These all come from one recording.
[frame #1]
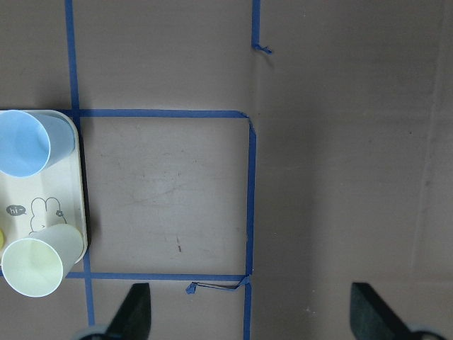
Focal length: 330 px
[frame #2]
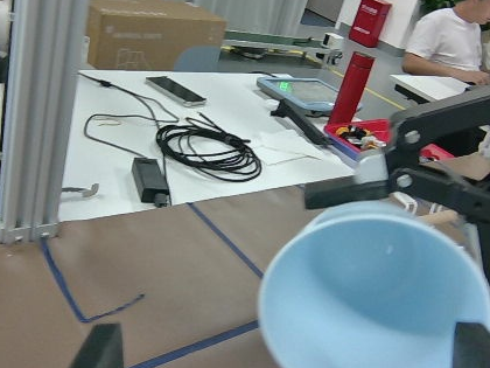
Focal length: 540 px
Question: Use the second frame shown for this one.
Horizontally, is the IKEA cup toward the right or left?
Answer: Right.

